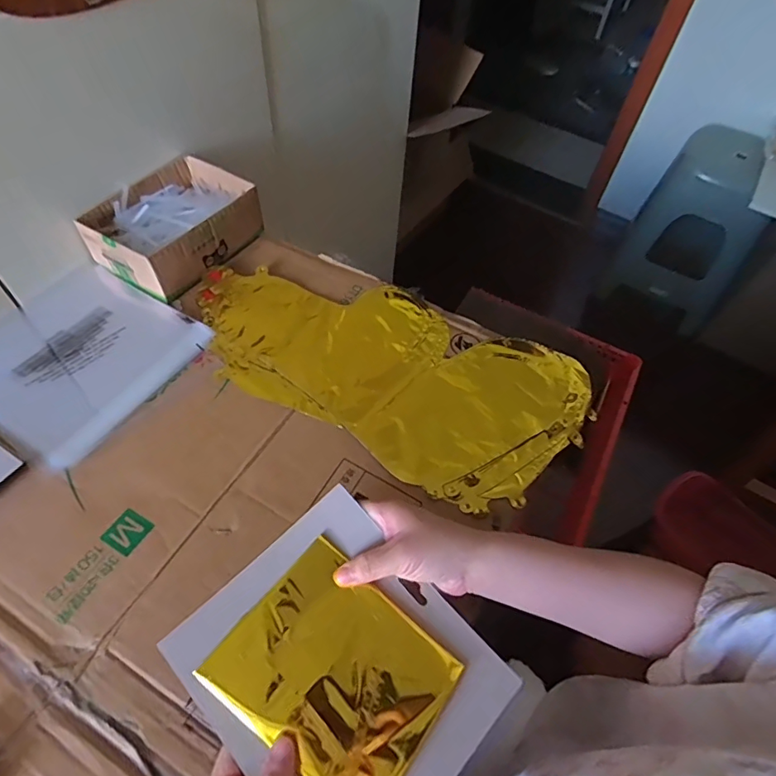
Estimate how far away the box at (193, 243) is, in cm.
62.2
